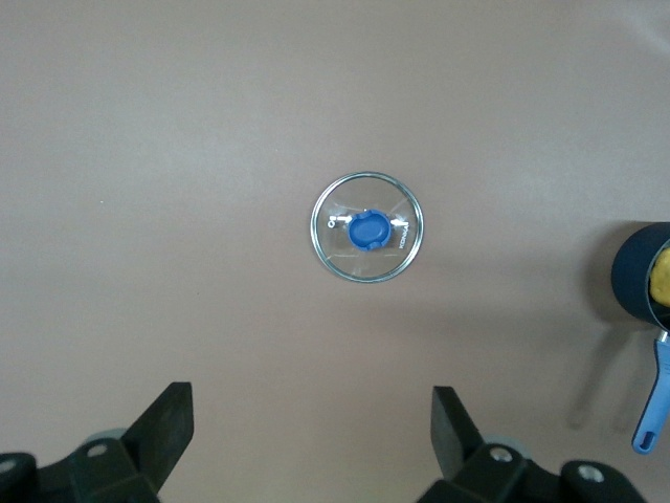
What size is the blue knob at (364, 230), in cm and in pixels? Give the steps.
Actual size ≈ 6.1 cm
Edges: (348, 236), (389, 223)
Apparent size = √((389 - 348)² + (236 - 223)²) = 43 px
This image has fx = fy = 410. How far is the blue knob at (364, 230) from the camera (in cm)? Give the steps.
Depth = focal length · actual size / apparent size = 410 · 6.1 / 43 = 58.2 cm
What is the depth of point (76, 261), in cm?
64.3
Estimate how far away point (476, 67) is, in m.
0.599
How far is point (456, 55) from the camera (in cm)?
59.7
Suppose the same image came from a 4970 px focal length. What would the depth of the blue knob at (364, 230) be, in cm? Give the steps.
Depth = focal length · actual size / apparent size = 4970 · 6.1 / 43 = 705.0 cm
